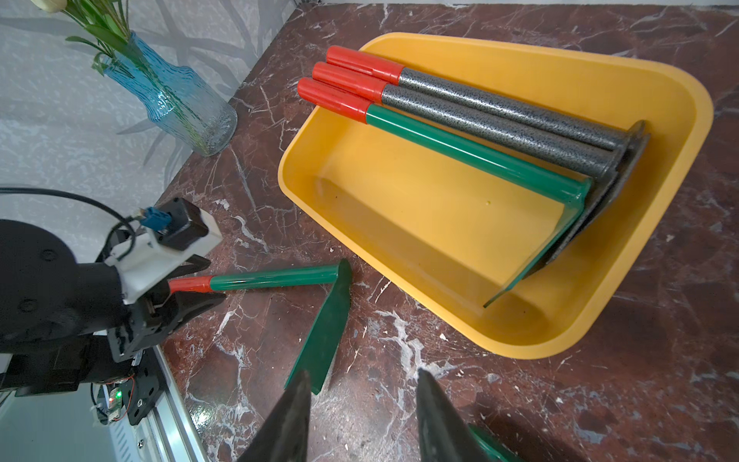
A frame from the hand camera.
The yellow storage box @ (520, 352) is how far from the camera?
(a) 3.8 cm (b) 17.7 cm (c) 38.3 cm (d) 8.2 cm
(b) 17.7 cm
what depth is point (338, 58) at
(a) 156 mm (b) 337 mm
(b) 337 mm
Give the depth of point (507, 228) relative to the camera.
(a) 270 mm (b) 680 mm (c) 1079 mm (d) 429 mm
(a) 270 mm
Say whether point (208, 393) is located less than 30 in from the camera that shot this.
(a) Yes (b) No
(a) Yes
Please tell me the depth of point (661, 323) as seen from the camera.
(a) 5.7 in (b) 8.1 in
(b) 8.1 in
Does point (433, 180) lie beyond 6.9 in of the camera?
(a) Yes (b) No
(a) Yes
